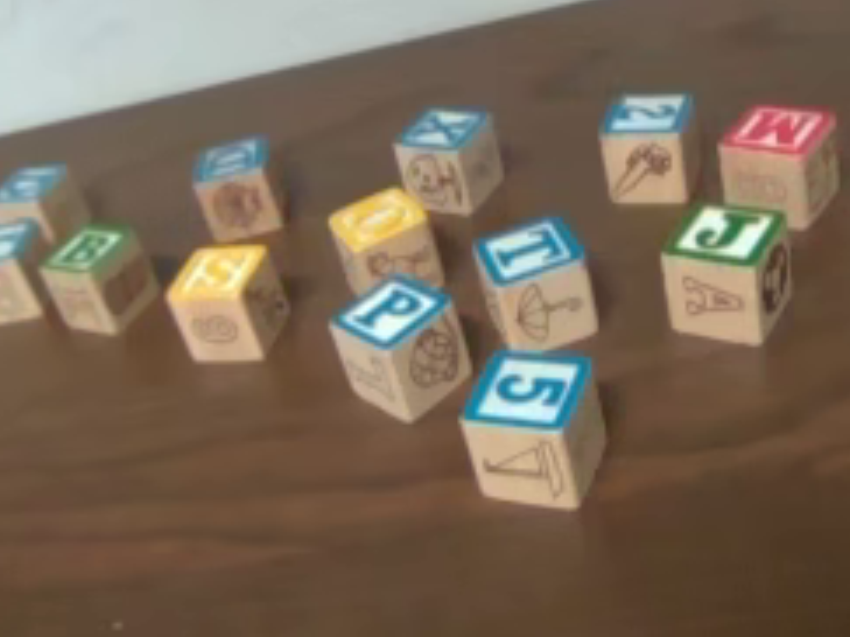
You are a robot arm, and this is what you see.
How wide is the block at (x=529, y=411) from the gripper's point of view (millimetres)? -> about 39 millimeters
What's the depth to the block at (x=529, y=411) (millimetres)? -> about 303 millimeters
